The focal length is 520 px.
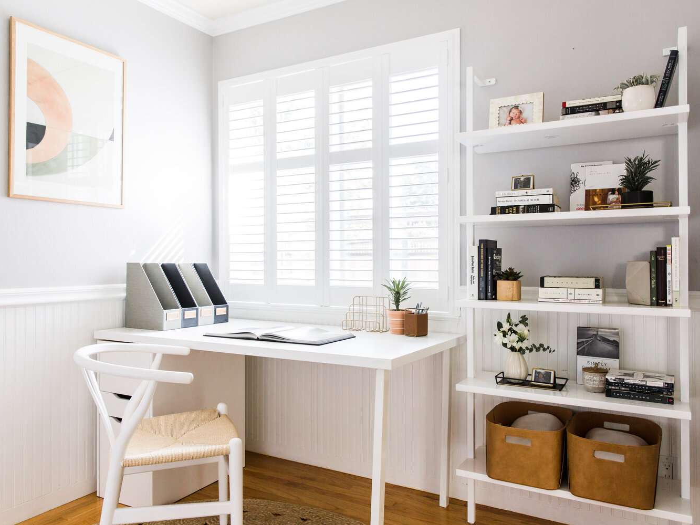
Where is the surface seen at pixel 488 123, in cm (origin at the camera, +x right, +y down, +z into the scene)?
(60, -60, 224)

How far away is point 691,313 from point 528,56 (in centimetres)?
122

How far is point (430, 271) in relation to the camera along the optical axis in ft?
7.99

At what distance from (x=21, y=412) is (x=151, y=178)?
125 cm

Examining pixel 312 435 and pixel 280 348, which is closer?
pixel 280 348

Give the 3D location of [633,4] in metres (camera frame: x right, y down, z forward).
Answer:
(1.11, -1.01, 2.02)

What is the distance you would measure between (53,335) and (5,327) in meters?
0.20

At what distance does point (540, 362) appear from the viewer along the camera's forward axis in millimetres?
2190

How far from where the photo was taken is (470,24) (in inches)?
92.2

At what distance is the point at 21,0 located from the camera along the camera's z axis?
2201 mm

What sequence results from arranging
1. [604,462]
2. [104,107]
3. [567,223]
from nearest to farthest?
[604,462] < [567,223] < [104,107]

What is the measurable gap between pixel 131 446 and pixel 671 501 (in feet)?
5.89

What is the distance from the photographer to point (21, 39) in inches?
85.8

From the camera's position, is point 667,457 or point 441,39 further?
point 441,39

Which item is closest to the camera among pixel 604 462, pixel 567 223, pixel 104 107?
pixel 604 462

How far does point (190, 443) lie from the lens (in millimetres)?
1716

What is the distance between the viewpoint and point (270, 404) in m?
2.89

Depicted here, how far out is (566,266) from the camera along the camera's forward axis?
213cm

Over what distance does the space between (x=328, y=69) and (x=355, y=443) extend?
6.31 feet

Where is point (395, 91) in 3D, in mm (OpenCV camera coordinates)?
(219, -826, 2520)

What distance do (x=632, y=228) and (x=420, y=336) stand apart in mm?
944

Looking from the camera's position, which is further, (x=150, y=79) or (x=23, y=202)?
(x=150, y=79)

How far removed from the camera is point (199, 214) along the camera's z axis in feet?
9.96
